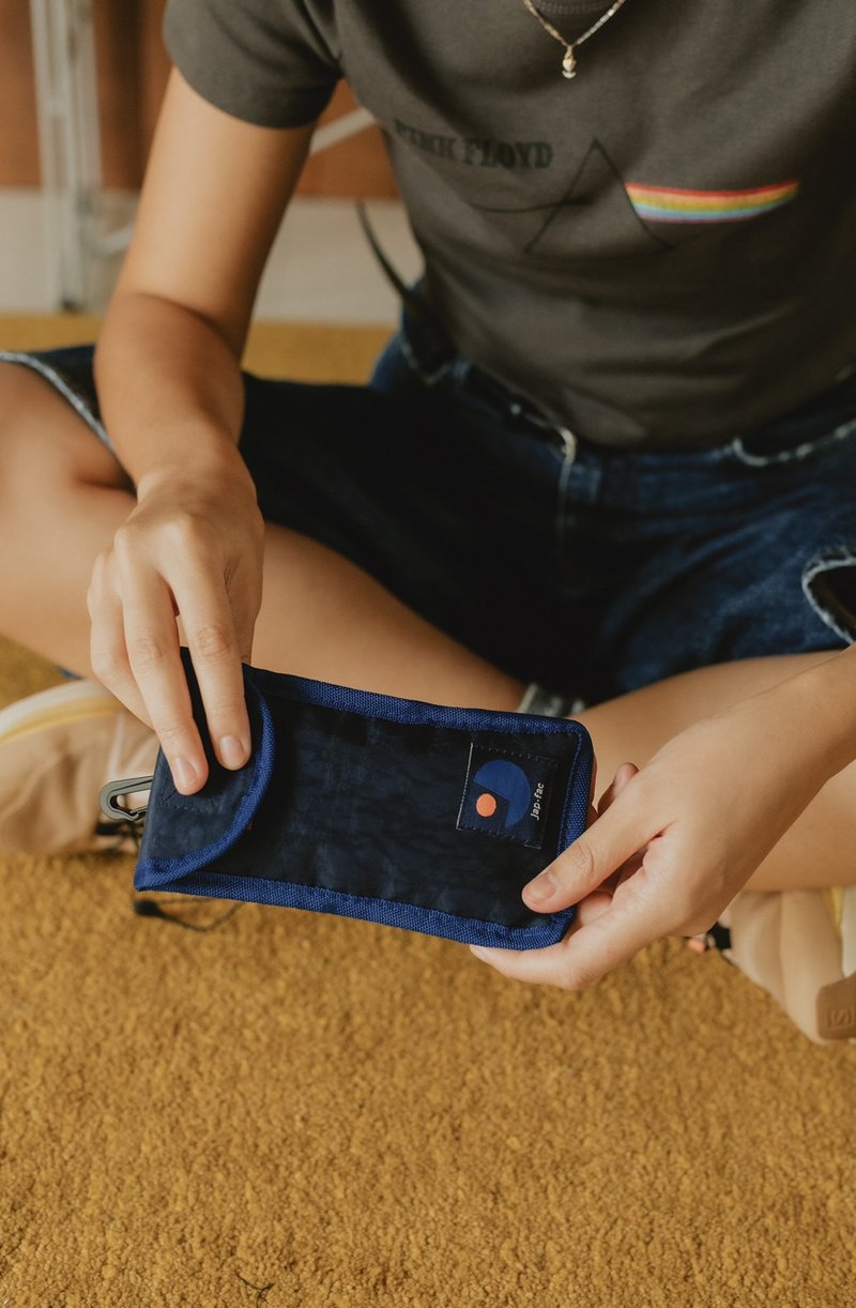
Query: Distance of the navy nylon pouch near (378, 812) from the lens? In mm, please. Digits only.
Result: 740
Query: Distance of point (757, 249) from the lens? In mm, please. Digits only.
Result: 867
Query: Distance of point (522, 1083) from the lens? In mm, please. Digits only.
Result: 851
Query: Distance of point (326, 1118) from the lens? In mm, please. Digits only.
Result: 829
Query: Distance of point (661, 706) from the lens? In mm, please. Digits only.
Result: 860
